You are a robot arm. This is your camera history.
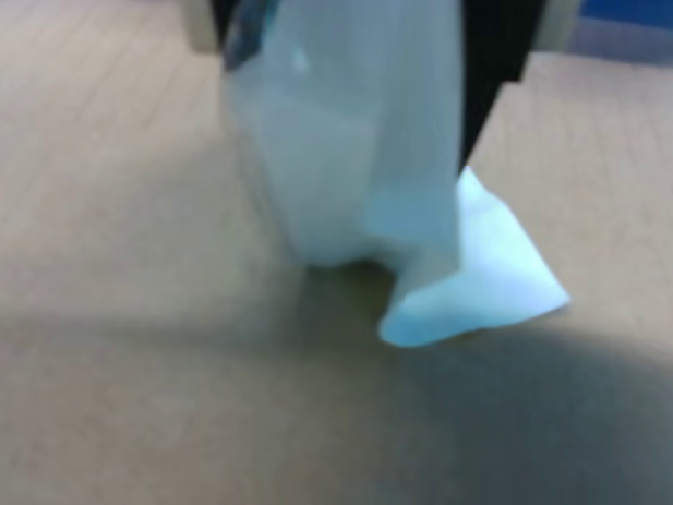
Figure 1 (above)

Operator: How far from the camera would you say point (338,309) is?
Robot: 106mm
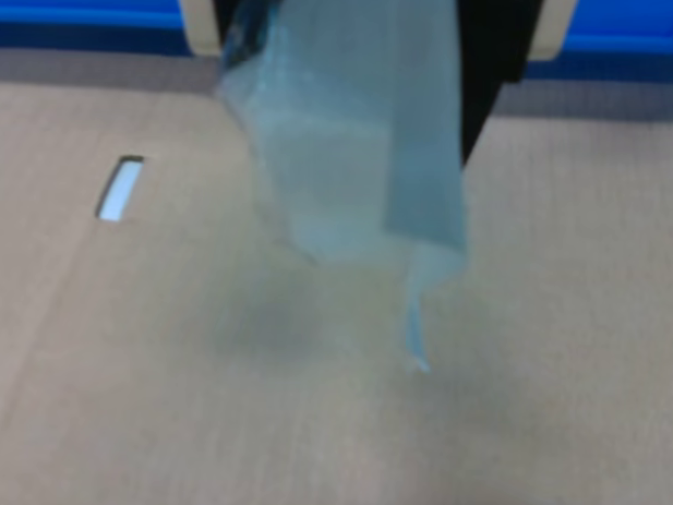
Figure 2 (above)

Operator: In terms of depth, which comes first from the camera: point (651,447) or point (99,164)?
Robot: Point (651,447)
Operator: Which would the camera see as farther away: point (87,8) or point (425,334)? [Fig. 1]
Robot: Point (87,8)
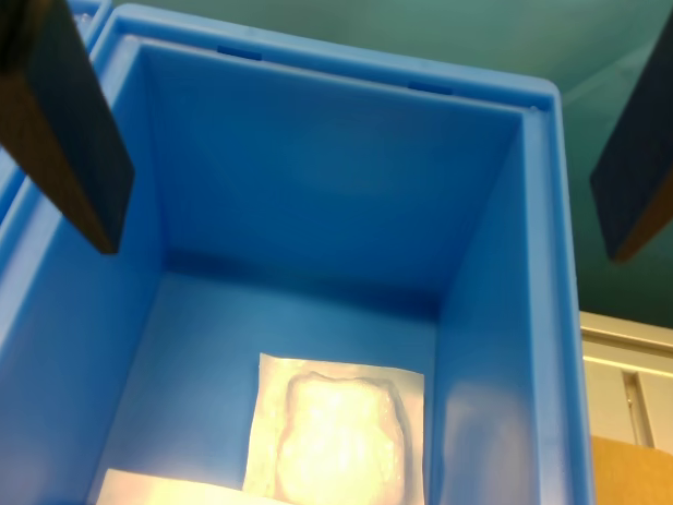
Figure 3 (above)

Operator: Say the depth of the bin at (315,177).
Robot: 269mm
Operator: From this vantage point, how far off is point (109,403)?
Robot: 266mm
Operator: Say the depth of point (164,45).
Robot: 224mm
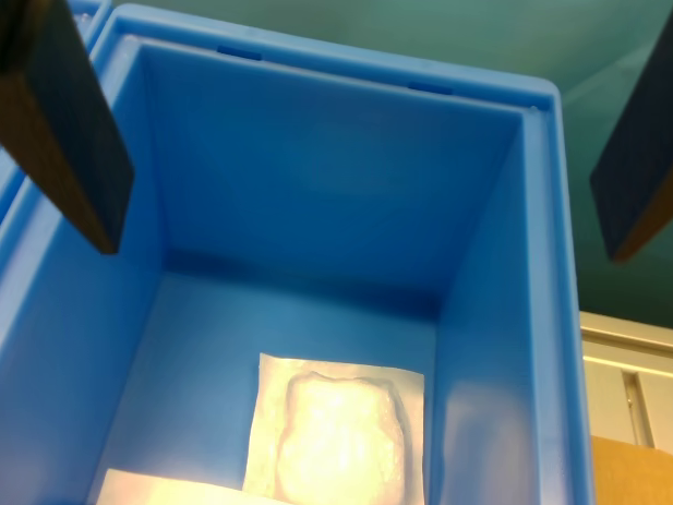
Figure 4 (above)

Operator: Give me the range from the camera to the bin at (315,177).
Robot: 269mm
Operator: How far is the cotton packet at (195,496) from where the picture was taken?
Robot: 259mm
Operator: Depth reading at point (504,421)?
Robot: 189mm
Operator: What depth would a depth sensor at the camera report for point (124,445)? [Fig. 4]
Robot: 270mm
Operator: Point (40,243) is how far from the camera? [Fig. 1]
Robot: 108mm
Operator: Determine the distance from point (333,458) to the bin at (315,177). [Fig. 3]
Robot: 109mm
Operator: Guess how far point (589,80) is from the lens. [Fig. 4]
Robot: 377mm
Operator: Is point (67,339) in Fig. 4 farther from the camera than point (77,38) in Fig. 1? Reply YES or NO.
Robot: YES
